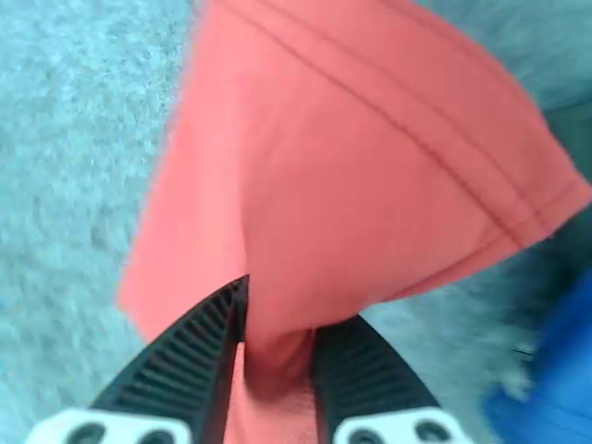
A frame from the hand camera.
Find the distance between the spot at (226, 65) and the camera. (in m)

0.178

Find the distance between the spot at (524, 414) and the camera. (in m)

0.155

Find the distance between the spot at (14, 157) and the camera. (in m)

0.207

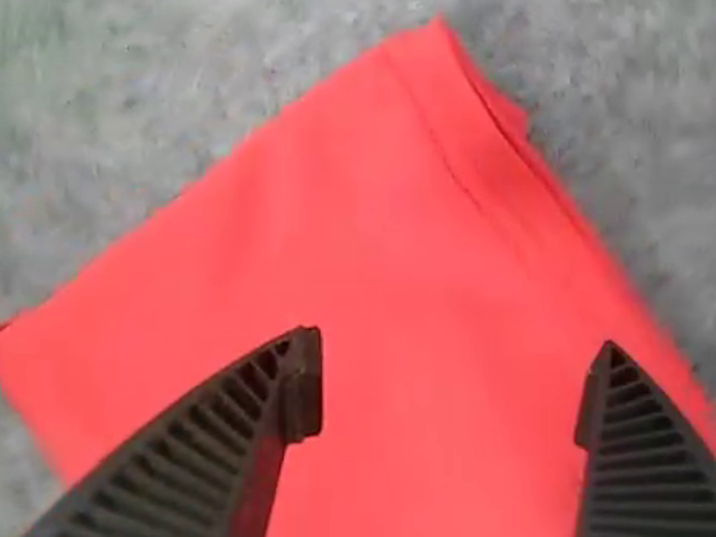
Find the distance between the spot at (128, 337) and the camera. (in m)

0.230

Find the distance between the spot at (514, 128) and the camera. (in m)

0.217

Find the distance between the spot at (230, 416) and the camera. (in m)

0.110

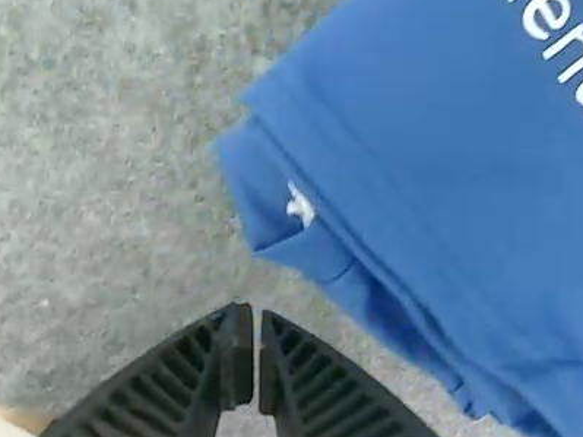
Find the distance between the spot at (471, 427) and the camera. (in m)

0.295

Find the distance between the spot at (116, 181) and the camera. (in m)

0.244

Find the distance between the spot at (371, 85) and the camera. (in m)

0.178

